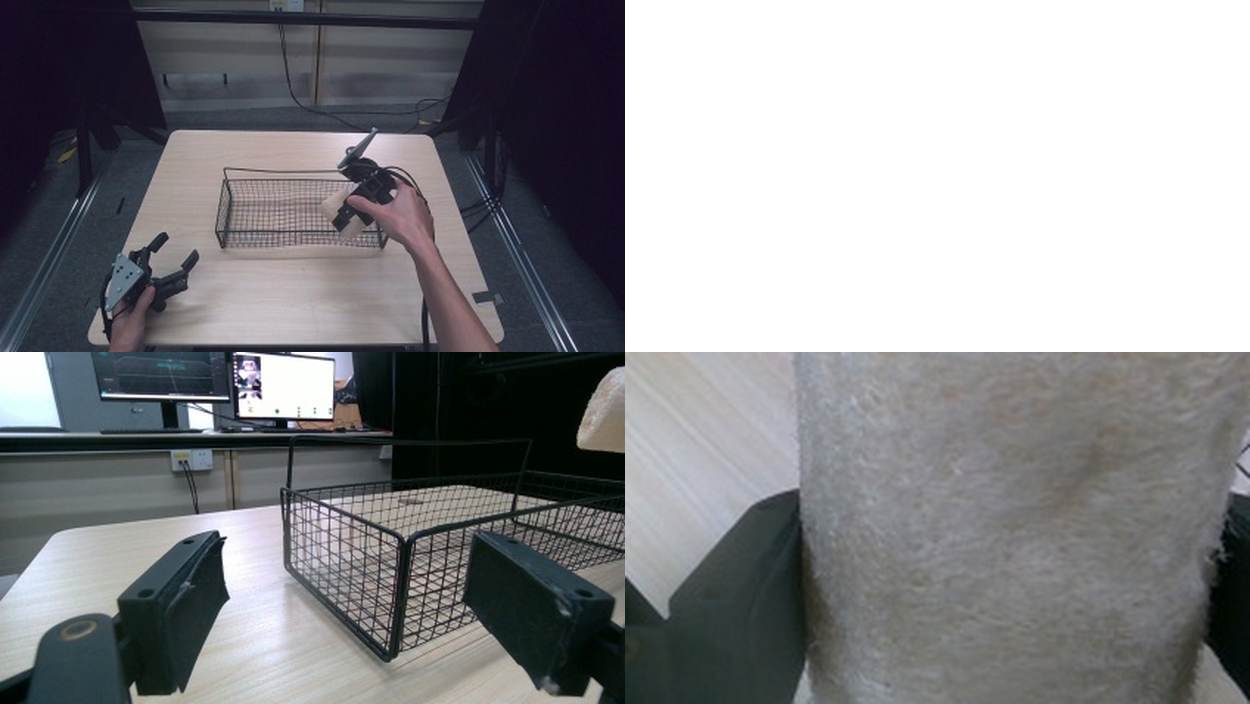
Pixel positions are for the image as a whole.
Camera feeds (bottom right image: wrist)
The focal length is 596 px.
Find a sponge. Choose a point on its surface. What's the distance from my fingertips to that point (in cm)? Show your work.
Where the fingertips would meet: pixel (999, 525), depth ≈ 11.2 cm
Sponge: pixel (1016, 503), depth ≈ 6.5 cm
Forward = object depth − fingertip depth = 6.5 − 11.2 = -4.7 cm
Right of the fingertips ≈ -0.2 cm
Down from the fingertips ≈ -0.5 cm
Distance = √(forward² + right² + down²) = √((-4.7)² + (-0.2)² + (-0.5)²) = 4.7 cm
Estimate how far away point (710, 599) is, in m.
0.068
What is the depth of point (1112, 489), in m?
0.065
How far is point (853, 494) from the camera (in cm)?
6.9
